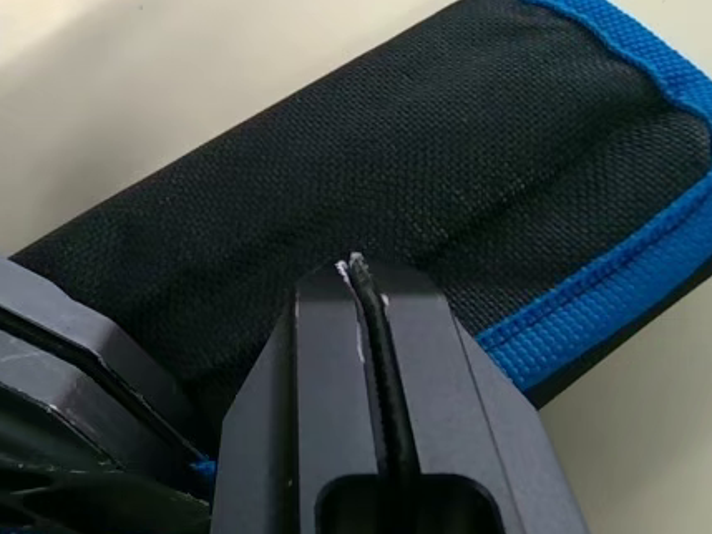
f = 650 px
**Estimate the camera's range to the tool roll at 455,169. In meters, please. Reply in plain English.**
The distance from the camera to the tool roll at 455,169 is 0.113 meters.

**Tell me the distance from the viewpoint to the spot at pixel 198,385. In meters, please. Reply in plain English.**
The scene depth at the spot at pixel 198,385 is 0.101 meters.

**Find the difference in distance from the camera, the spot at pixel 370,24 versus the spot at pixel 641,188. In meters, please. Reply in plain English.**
From the camera, the spot at pixel 370,24 is more distant than the spot at pixel 641,188 by 0.044 meters.

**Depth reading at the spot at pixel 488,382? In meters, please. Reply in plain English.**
Judging by eye, the spot at pixel 488,382 is 0.069 meters from the camera.

